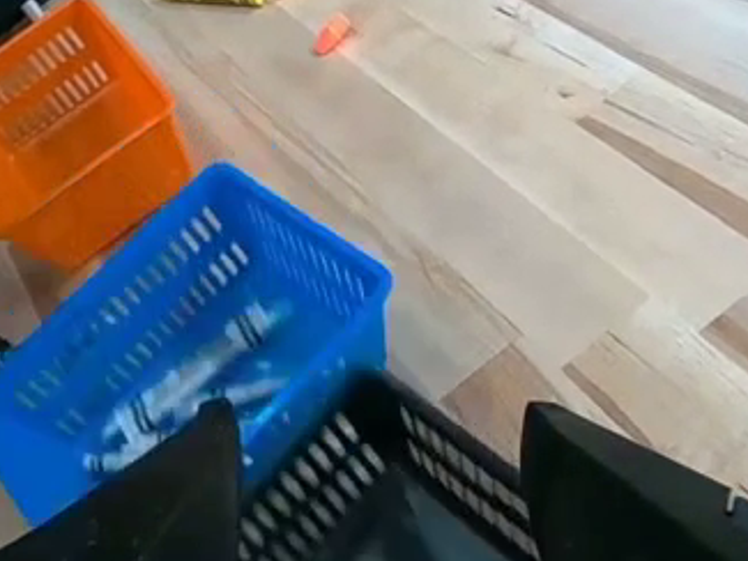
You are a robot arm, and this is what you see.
Input: If this photo were cut into a left photo and a right photo, which one, left or right, would the blue basket seen at (229, 251) mostly fit into?
Output: left
Input: Does the orange basket seen at (65, 102) come after or before the image centre in a left-to-right scan?
Output: before
